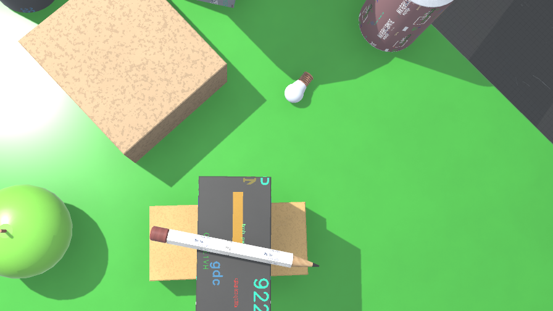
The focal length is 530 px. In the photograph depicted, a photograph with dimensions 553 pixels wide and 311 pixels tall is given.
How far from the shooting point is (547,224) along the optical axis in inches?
21.74

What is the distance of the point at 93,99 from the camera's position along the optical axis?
466 millimetres

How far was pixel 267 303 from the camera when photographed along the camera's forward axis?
0.387 m

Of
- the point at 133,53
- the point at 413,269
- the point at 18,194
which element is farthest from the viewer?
the point at 413,269

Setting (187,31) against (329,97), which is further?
(329,97)

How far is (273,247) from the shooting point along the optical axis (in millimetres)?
487

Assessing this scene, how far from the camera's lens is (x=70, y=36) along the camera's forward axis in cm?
47.2

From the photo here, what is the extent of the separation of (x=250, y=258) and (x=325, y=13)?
0.297 metres

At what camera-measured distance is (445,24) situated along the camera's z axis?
1257mm

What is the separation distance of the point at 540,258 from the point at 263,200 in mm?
328

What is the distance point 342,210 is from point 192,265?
6.27 inches

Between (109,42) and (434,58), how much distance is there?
1.088 feet

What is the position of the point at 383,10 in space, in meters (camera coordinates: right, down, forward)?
(0.099, -0.134, 0.489)

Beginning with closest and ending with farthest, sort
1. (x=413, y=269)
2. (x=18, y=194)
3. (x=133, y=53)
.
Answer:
(x=18, y=194), (x=133, y=53), (x=413, y=269)

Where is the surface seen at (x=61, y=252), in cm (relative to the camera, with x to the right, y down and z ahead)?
(-18.8, 8.5, 46.2)

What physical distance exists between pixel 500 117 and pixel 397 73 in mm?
120

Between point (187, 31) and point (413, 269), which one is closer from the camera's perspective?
point (187, 31)

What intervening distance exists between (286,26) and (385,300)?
0.298 m

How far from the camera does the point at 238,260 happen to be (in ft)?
1.277

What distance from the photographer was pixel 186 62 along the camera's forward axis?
0.479 meters

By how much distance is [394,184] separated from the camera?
1.782ft

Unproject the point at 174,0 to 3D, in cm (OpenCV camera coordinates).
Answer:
(-10.5, -16.1, 54.9)

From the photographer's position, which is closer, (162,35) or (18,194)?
(18,194)
